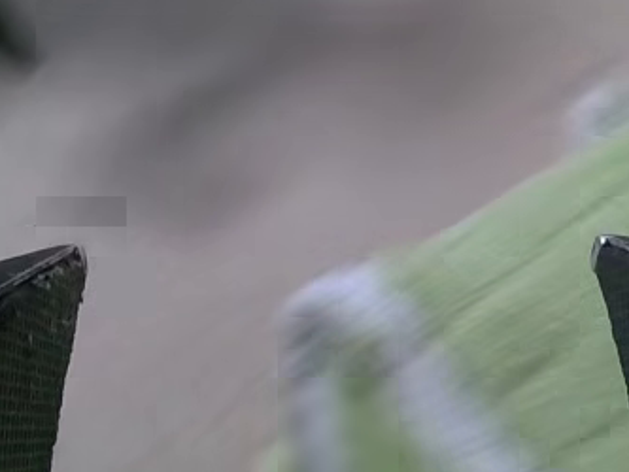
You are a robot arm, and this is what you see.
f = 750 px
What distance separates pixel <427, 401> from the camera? About 15.1 cm from the camera.
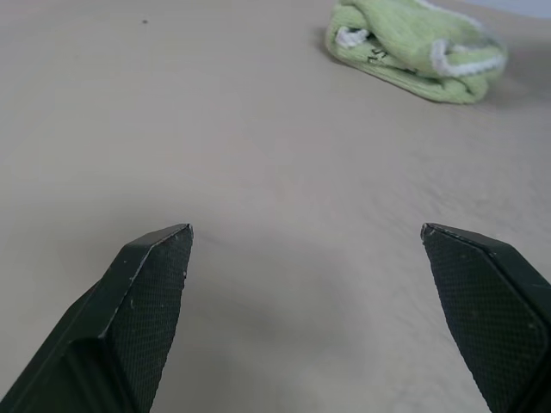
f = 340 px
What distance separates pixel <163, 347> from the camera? About 7.7 cm from the camera.
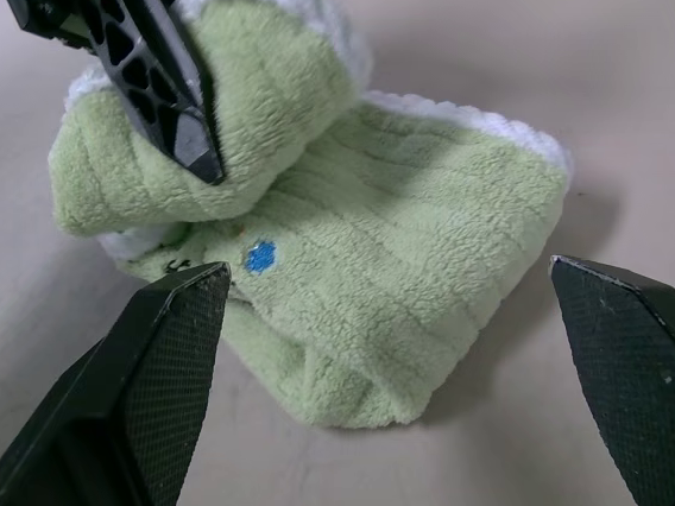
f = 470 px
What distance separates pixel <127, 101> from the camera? About 12.7 cm from the camera.
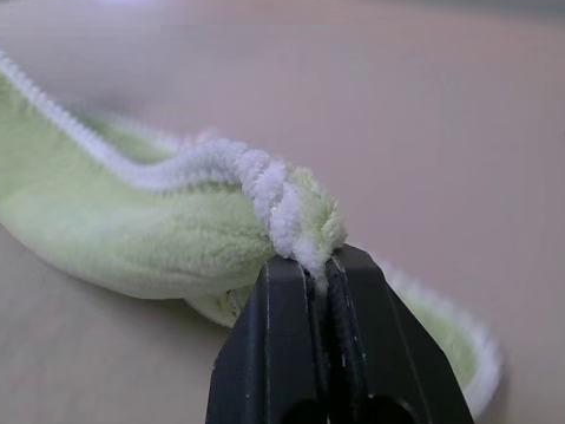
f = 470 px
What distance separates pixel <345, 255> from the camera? About 8.3 cm from the camera.
